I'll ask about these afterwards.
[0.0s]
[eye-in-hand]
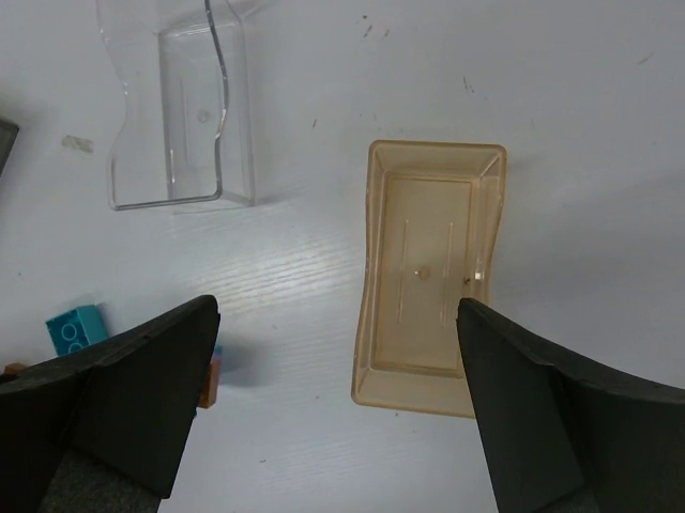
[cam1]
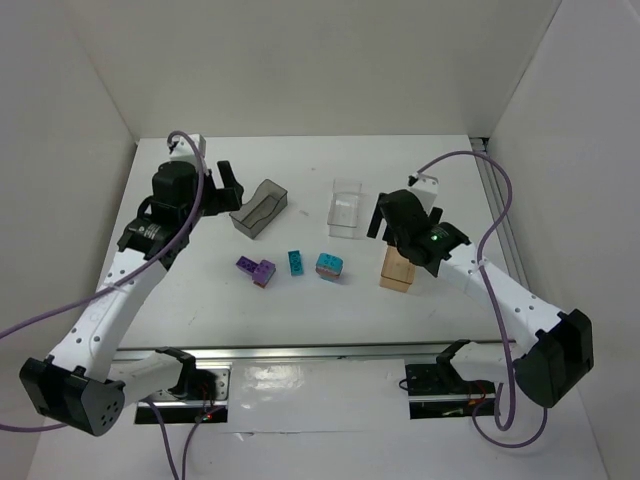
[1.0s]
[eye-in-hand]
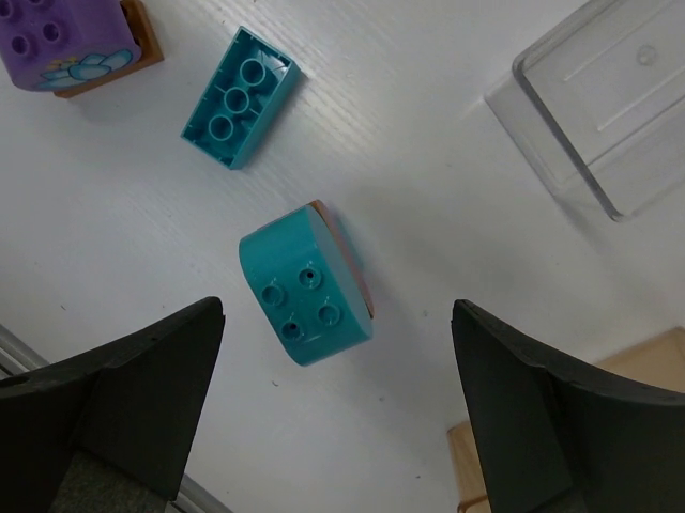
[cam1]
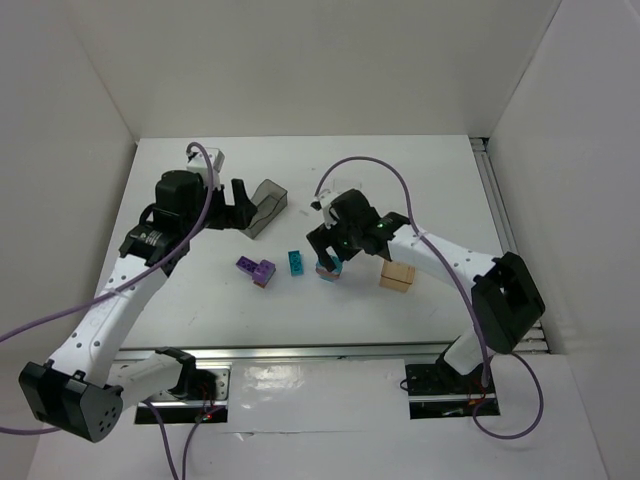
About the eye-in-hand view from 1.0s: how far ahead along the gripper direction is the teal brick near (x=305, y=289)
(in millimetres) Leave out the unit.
10

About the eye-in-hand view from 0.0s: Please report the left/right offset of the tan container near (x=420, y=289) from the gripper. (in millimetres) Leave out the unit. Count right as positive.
55

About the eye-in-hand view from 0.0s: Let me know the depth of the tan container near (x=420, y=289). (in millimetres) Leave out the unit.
308

